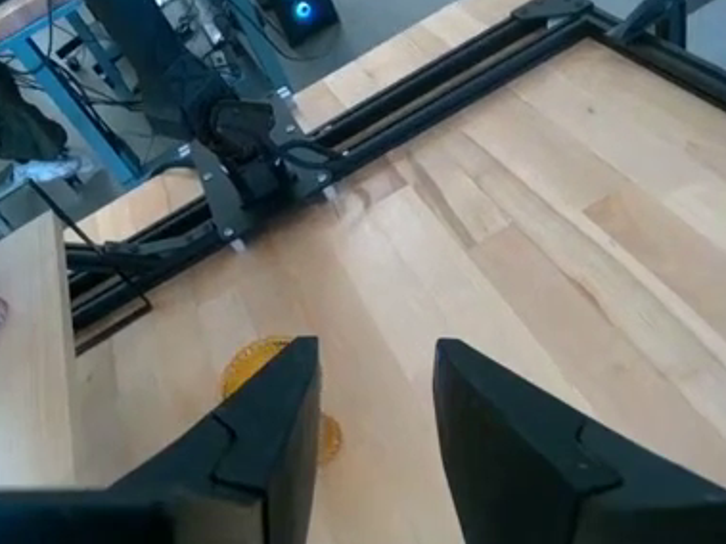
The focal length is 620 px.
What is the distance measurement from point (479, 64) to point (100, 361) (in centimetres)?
49.4

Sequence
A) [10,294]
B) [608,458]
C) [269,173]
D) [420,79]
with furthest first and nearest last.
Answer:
[420,79] > [269,173] > [10,294] > [608,458]

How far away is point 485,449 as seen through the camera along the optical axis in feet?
0.267

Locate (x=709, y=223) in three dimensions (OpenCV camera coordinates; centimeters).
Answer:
(25.1, -3.6, 46.4)

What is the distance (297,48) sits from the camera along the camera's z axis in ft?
8.922

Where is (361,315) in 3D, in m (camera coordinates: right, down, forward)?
(-0.003, 0.036, 0.520)

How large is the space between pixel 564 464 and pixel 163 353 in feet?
1.795

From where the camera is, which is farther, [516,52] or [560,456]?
[516,52]

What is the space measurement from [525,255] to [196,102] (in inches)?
11.98

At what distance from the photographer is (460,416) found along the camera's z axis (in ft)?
0.297

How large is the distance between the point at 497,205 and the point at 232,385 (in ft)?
0.914

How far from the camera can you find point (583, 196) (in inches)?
20.41

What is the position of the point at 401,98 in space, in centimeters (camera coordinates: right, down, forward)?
(4.0, -18.5, 66.2)

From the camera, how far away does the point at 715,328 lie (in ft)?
1.361

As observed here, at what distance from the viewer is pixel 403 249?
549mm

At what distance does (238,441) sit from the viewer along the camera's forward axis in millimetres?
67

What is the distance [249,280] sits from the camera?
59.0 centimetres

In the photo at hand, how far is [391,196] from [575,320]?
8.61 inches

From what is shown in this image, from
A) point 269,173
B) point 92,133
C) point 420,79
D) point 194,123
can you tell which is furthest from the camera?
point 92,133

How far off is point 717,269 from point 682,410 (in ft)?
0.364

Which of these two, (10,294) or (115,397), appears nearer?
(10,294)

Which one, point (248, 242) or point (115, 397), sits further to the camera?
point (248, 242)

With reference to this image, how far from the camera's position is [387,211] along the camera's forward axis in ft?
1.920
